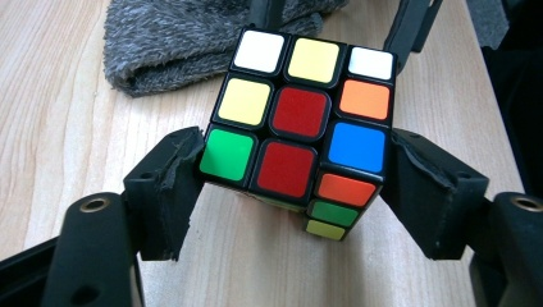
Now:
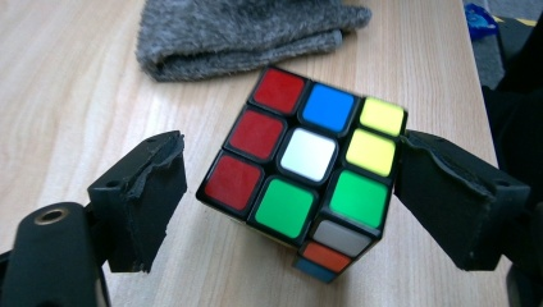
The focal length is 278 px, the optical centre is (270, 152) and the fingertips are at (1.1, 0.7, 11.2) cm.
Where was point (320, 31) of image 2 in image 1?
[297, 17]
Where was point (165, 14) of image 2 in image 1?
[127, 24]
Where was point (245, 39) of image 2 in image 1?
[215, 39]
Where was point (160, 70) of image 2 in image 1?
[133, 85]
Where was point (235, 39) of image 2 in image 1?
[204, 41]
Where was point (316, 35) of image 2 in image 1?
[294, 22]
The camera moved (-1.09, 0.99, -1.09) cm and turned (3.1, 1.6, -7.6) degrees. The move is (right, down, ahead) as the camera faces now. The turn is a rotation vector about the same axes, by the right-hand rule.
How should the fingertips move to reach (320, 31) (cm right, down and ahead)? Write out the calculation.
Match in image 1: (297, 17)
Lens distortion: small
With the camera's turn undone = (297, 17) rotated by (-3.1, -1.6, 7.6) degrees = (305, 40)
Shift in x = 305 − 320 = -15 px
Pixels from centre = 305 − 270 = 35 px
Depth = (focal length × move right − pixels from centre × move ahead) ÷ shift = (278 × (-1.09) − 35 × (-1.09)) ÷ (-15) = (-303.02 − (-38.15)) ÷ (-15) = -264.87 ÷ (-15) = 17.7 cm
Right of the camera = (x − centre x) × depth ÷ focal length = (320 − 270) × 17.7 ÷ 278 = 3.2 cm
Down from the camera = (y − centre y) × depth ÷ focal length = (31 − 152) × 17.7 ÷ 278 = -7.7 cm
From the fingertips = (right, down, depth) − fingertips = (3.2, -7.7, 17.7) − (1.1, 0.7, 11.2) = (2.1, -8.4, 6.5) cm
Between the fingers? no
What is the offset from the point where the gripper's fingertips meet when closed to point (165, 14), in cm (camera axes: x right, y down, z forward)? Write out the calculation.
Match in image 1: (127, 24)
Lens distortion: small
With the camera's turn undone = (127, 24) rotated by (-3.1, -1.6, 7.6) degrees = (138, 22)
Shift in x = 138 − 165 = -27 px
Pixels from centre = 138 − 270 = -132 px
Depth = (focal length × move right − pixels from centre × move ahead) ÷ shift = (278 × (-1.09) − (-132) × (-1.09)) ÷ (-27) = (-303.02 − 143.88) ÷ (-27) = -446.9 ÷ (-27) = 16.6 cm
Right of the camera = (x − centre x) × depth ÷ focal length = (165 − 270) × 16.6 ÷ 278 = -6.3 cm
Down from the camera = (y − centre y) × depth ÷ focal length = (14 − 152) × 16.6 ÷ 278 = -8.2 cm
From the fingertips = (right, down, depth) − fingertips = (-6.3, -8.2, 16.6) − (1.1, 0.7, 11.2) = (-7.4, -8.9, 5.4) cm
Between the fingers? no
